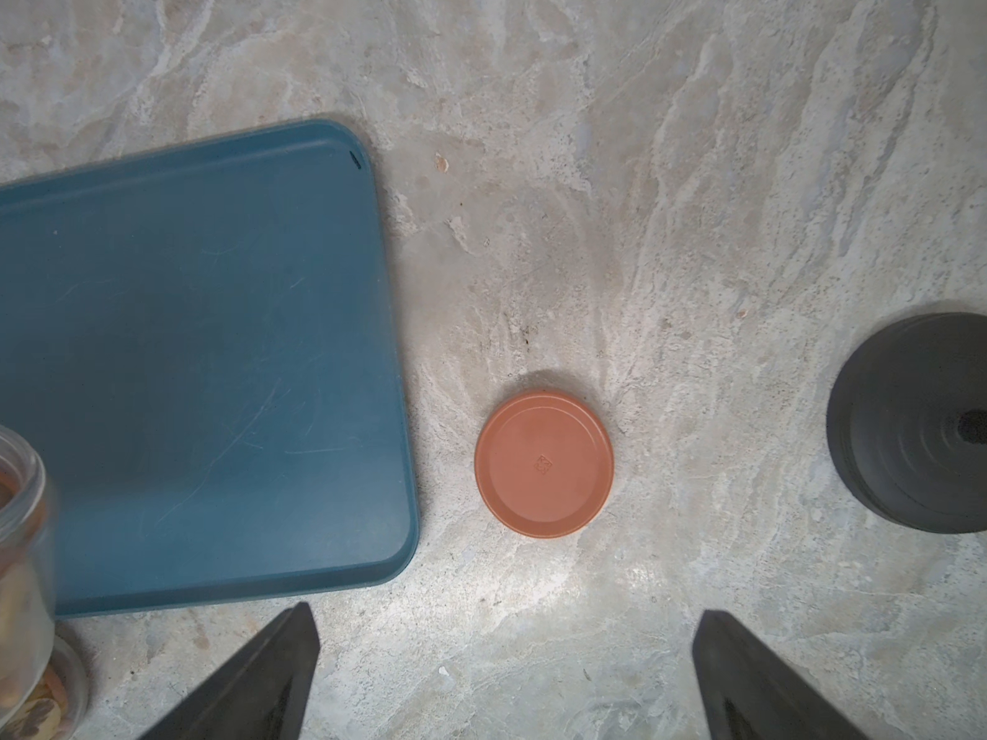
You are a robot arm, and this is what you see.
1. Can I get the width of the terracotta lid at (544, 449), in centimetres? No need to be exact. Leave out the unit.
8
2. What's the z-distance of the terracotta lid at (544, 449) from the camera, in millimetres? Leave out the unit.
245
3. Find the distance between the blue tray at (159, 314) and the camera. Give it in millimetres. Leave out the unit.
277
